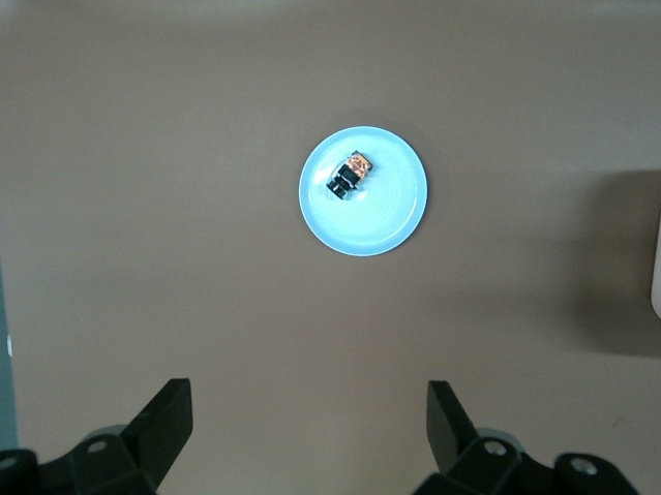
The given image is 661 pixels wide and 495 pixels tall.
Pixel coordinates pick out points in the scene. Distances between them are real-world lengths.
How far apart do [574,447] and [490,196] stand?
1.304ft

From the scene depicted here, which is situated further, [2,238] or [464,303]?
[2,238]

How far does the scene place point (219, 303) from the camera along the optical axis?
660 millimetres

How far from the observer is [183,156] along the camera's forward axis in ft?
2.095

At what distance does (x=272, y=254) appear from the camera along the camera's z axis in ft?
2.078

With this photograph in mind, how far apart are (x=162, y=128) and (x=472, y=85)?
47.2 cm

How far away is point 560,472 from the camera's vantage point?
3.72 inches

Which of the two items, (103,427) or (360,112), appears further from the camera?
(103,427)

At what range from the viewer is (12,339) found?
742 millimetres

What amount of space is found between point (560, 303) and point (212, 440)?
1.994 feet

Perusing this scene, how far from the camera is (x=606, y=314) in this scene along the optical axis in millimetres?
557

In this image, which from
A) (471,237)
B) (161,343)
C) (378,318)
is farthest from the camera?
(161,343)

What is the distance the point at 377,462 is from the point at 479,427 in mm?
174

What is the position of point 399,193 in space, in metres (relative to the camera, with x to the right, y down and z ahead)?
(0.100, -0.078, 0.581)

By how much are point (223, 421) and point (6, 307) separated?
0.456 metres

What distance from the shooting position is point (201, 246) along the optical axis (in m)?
0.653

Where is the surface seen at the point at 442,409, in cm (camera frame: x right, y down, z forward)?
(3.6, 5.2, 12.7)

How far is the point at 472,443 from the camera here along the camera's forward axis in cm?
10.9

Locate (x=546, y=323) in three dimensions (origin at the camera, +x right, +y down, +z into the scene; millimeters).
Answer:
(313, 111, 573)

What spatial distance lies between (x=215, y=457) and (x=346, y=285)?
392 mm

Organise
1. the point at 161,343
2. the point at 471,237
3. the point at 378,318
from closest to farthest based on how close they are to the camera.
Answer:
the point at 471,237
the point at 378,318
the point at 161,343

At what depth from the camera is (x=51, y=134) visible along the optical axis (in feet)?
2.215

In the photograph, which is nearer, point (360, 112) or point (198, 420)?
point (360, 112)
